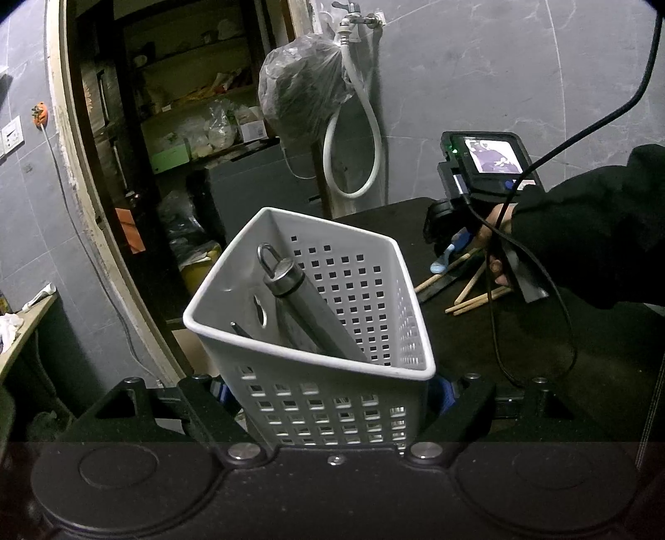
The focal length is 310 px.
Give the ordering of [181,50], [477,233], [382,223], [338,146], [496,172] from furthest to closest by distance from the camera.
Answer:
1. [181,50]
2. [338,146]
3. [382,223]
4. [477,233]
5. [496,172]

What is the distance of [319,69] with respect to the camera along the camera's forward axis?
22.49 inches

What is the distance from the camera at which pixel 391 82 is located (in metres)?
0.639

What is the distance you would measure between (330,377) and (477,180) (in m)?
0.266

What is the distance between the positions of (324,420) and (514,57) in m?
0.529

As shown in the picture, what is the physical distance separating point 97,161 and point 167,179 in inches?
42.14

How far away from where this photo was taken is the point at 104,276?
731 mm

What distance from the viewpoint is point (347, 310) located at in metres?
0.197

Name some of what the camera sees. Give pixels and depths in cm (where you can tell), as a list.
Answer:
- cable [494, 332]
- white hose [378, 145]: 75.6 cm
- white perforated basket [366, 291]: 19.5 cm

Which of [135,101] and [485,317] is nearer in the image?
[485,317]

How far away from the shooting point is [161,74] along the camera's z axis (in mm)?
1362

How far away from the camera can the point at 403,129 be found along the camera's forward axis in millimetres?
684

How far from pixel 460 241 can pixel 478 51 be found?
0.354m

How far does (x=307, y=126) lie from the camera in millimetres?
677

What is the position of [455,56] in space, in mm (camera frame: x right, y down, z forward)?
(219, -424, 421)

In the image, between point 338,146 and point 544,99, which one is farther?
point 338,146

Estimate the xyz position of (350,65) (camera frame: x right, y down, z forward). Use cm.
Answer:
(3.3, -52.0, 59.3)

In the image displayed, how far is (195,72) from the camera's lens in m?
1.440
